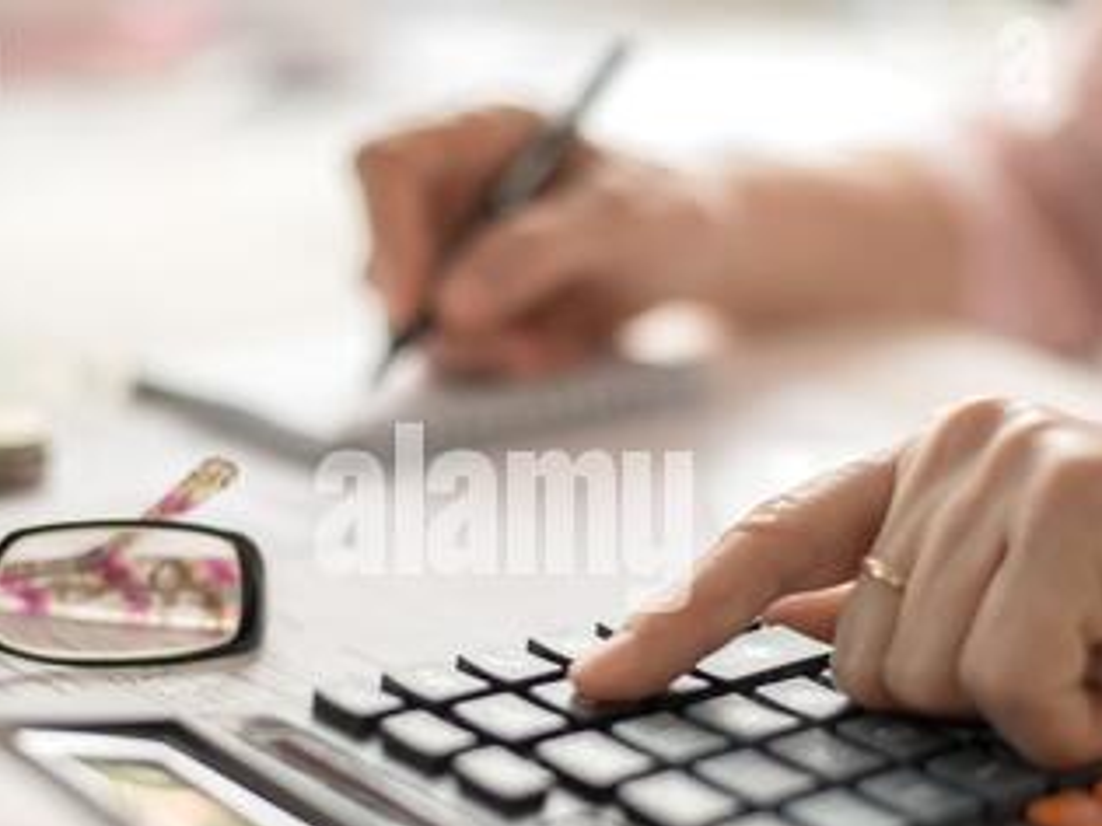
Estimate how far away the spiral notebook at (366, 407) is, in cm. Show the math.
Endpoints: (139, 400), (698, 368)
Real span: about 15.0 cm
Span in pixels = sqrt((698 - 139)^2 + (400 - 368)^2) = 560 px
Focal length: about 3760 px
Depth = focal length * real span / span in pixels = 3760 * 15.0 / 560 = 100.7 cm
